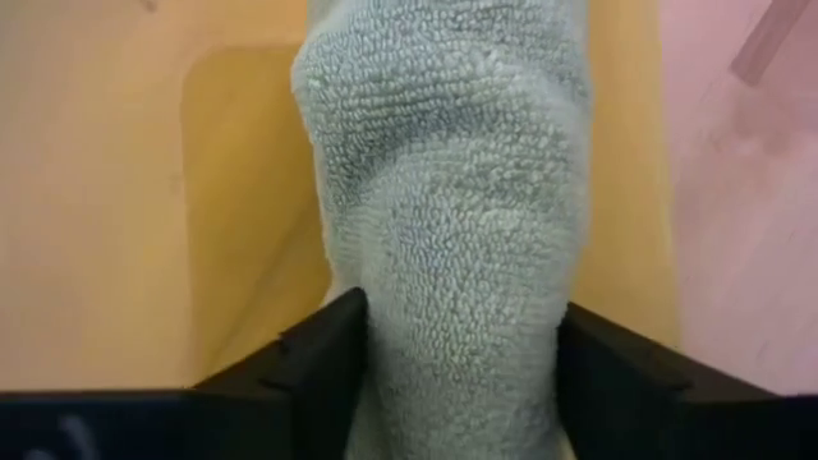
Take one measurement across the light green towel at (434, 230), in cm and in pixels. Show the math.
True size ≈ 6.2 cm
Edges: (324, 230), (584, 230)
Size in pixels = 584 − 324 = 260 px
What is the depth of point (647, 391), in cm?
6.1
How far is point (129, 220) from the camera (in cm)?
13.0
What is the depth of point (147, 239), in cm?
13.1
